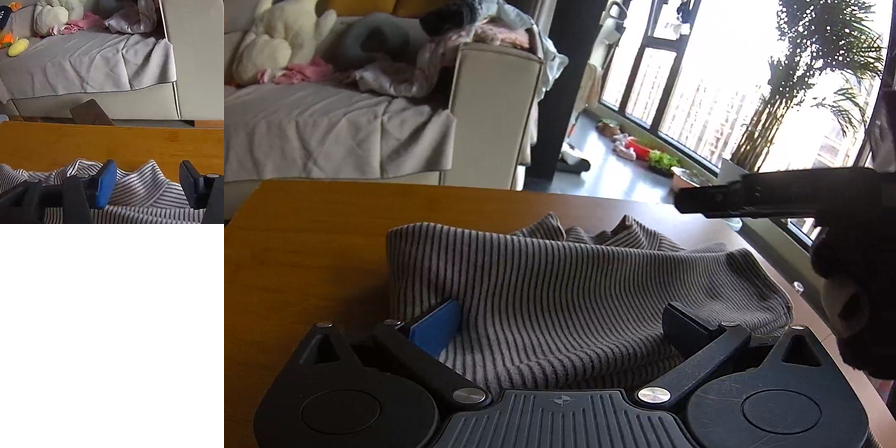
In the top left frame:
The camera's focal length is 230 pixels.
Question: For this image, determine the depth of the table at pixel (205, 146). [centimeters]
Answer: 25.0 cm.

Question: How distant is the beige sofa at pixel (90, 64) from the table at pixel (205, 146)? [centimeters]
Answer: 81.0 cm.

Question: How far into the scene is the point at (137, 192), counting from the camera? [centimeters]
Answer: 20.0 cm.

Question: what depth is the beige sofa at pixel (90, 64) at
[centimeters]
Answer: 99.1 cm.

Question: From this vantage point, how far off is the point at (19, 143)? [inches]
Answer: 14.5 in.

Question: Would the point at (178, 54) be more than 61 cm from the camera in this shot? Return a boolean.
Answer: True

